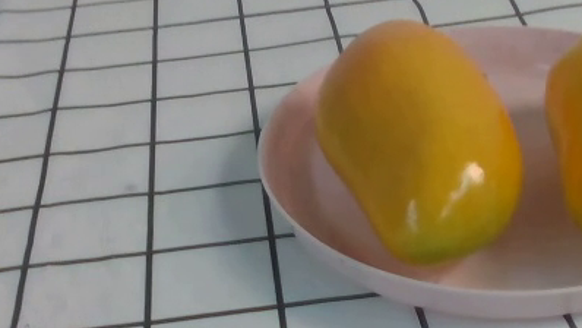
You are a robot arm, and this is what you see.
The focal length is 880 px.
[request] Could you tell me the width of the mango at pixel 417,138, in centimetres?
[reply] The estimated width of the mango at pixel 417,138 is 6.1 cm.
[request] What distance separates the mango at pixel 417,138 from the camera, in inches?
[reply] In this image, the depth of the mango at pixel 417,138 is roughly 11.7 in.
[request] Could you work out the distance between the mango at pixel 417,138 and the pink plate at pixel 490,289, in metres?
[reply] distance from the mango at pixel 417,138 to the pink plate at pixel 490,289 is roughly 0.058 m
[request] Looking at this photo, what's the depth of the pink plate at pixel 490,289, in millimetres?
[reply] Relative to the camera, the pink plate at pixel 490,289 sits at a depth of 305 mm.
